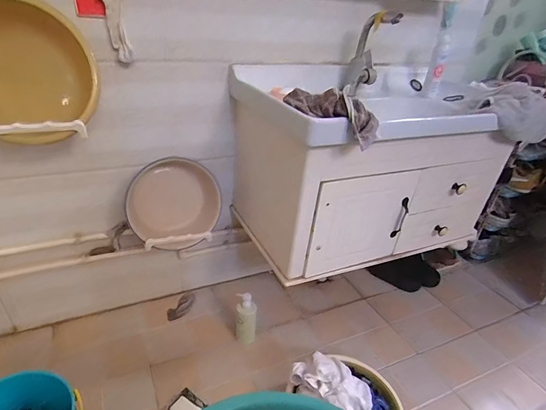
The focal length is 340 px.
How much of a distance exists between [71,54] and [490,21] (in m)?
1.456

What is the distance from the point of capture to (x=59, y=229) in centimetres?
104.2

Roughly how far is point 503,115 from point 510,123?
0.049 metres

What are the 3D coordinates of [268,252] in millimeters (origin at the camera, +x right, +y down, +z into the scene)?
(-16, 151, 1044)

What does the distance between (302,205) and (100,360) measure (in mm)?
882

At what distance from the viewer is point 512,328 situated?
140.1 centimetres

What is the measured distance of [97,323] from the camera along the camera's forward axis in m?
1.213

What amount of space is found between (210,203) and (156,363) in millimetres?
567

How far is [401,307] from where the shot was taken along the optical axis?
1504 millimetres

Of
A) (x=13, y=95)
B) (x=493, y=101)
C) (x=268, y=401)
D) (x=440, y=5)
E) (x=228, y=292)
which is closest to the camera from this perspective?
(x=268, y=401)

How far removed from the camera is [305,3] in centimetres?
106.9

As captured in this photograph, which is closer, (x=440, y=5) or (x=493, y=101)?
(x=493, y=101)

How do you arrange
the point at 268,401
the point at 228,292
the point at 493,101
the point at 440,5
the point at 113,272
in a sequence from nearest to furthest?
the point at 268,401 < the point at 493,101 < the point at 440,5 < the point at 228,292 < the point at 113,272

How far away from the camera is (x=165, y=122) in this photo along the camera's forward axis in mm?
1046

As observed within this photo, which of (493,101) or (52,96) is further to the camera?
(493,101)

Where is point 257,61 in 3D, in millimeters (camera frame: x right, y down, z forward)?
(-51, -431, 1067)

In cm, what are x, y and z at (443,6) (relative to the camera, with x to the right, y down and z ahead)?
(56.3, -65.3, 121.9)

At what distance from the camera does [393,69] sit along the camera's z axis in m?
1.318

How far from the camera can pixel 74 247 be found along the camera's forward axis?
3.551ft

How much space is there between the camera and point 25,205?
0.976 metres

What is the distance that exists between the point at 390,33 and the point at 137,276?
160.0cm

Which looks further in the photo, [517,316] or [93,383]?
[517,316]

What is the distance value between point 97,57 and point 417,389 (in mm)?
1386
